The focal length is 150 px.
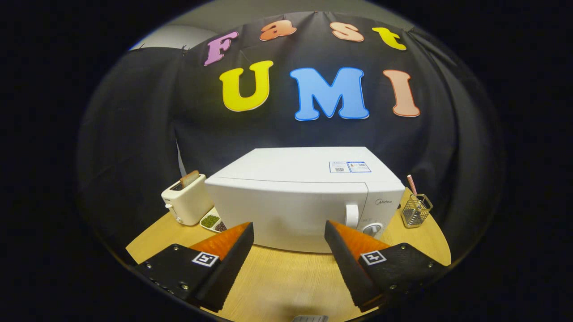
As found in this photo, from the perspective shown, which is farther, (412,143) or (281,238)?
(412,143)

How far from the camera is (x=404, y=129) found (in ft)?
1.66

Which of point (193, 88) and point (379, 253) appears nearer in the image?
point (379, 253)

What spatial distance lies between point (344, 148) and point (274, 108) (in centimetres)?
40.6

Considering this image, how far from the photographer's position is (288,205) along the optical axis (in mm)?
245

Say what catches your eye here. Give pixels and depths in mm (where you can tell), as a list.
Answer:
- striped straw (412, 184): 361 mm
- bare wooden table (286, 277)

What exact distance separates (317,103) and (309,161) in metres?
0.41

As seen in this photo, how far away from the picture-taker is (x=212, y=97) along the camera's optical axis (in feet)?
2.18

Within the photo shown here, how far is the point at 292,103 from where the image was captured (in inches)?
24.14

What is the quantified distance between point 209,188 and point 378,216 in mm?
339

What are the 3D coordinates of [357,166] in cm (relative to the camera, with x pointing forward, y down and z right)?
(28.8, -0.2, 14.0)

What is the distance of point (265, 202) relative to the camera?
0.826 feet

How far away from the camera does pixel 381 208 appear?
210 millimetres

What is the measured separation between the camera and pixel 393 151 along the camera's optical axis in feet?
1.84

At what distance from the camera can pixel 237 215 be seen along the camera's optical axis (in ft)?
0.95

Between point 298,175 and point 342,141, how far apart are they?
1.439 ft

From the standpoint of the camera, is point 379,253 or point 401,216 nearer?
point 379,253

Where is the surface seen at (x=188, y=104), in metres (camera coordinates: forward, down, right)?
(0.696, -0.462, -0.665)
